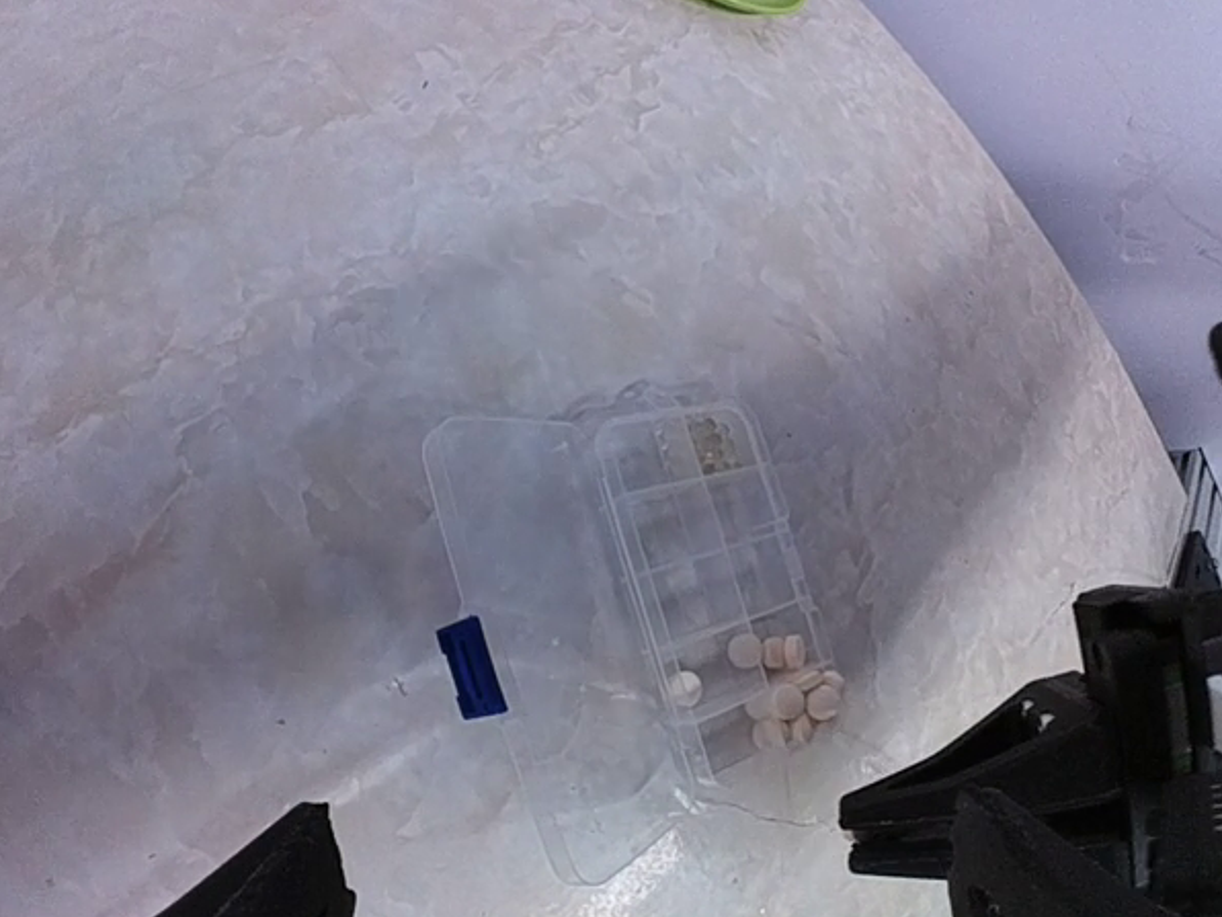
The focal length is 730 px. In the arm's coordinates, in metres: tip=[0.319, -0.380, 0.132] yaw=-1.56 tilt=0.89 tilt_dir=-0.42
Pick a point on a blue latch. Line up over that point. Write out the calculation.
Blue latch: pixel (464, 645)
Going straight down, the gripper lands at: (456, 783)
Offset right in the picture ≈ -0.007 m
Offset up in the picture ≈ 0.038 m
Picture right, in the arm's axes = (cos(yaw), sin(yaw)) = (cos(-1.56), sin(-1.56)) = (0.011, -1.000)
Picture up, in the arm's axes = (-sin(yaw), cos(yaw)) = (1.000, 0.011)
Move = offset right × picture right + offset up × picture up = -0.007 × (0.011, -1.000) + 0.038 × (1.000, 0.011) = (0.038, 0.007) m
Target = tip + move = (0.319, -0.380) + (0.038, 0.007) = (0.357, -0.373) m
Length of the move = √(0.038² + 0.007²) = 0.039 m
Already lined up (within 0.02 m)? 0.039 ≥ 0.02, so no
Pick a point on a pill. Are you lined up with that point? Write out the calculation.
Pill: pixel (743, 649)
Going straight down, the gripper lands at: (456, 783)
Offset right in the picture ≈ 0.103 m
Offset up in the picture ≈ 0.045 m
Picture right, in the arm's axes = (cos(yaw), sin(yaw)) = (cos(-1.56), sin(-1.56)) = (0.011, -1.000)
Picture up, in the arm's axes = (-sin(yaw), cos(yaw)) = (1.000, 0.011)
Move = offset right × picture right + offset up × picture up = 0.103 × (0.011, -1.000) + 0.045 × (1.000, 0.011) = (0.046, -0.103) m
Target = tip + move = (0.319, -0.380) + (0.046, -0.103) = (0.365, -0.483) m
Length of the move = √(0.046² + (-0.103)²) = 0.113 m
Lined up (within 0.02 m)? 0.113 ≥ 0.02, so no
